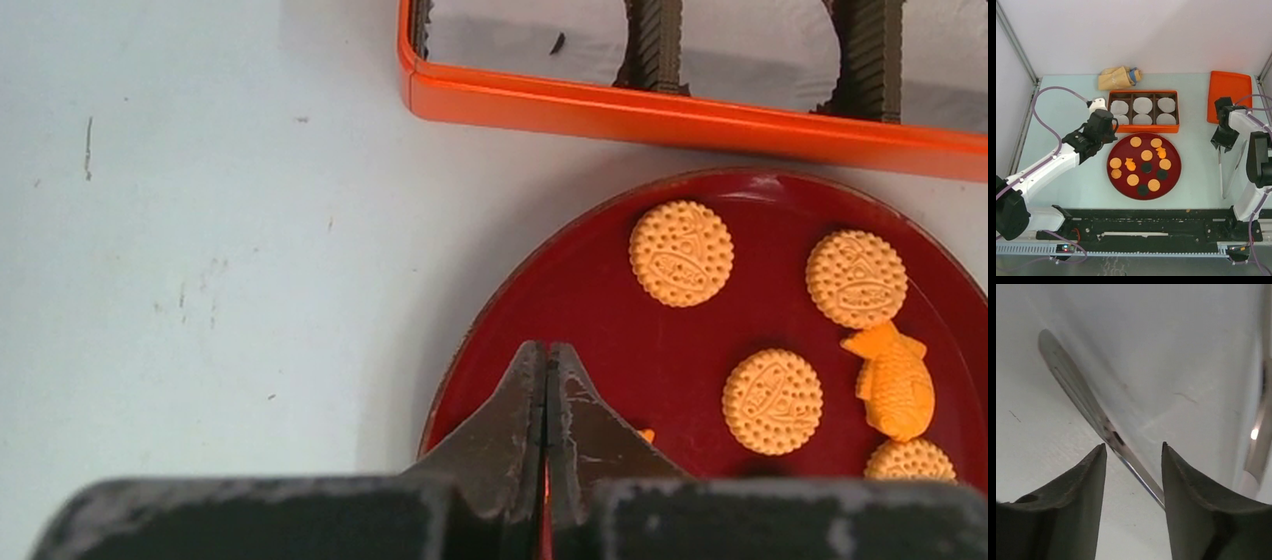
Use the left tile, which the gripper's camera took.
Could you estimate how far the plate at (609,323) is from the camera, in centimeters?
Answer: Around 30 cm
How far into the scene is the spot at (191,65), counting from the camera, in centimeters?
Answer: Around 29 cm
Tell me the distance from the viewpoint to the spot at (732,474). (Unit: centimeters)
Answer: Around 30 cm
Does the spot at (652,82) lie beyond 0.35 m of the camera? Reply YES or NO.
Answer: NO
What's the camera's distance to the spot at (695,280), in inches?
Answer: Around 12 in
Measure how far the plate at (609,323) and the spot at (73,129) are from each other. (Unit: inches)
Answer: Around 9 in
